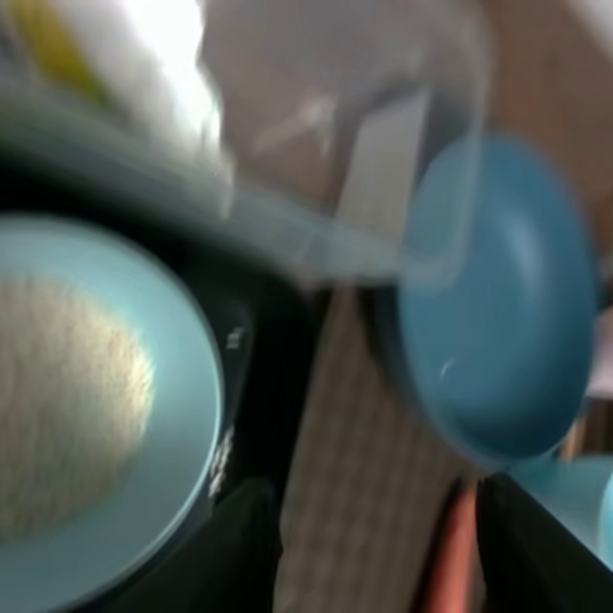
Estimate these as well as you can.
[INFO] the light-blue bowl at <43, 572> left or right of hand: left
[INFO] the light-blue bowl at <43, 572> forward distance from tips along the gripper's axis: 6 centimeters
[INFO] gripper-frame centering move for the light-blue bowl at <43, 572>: 12 centimeters to the left / 10 centimeters down
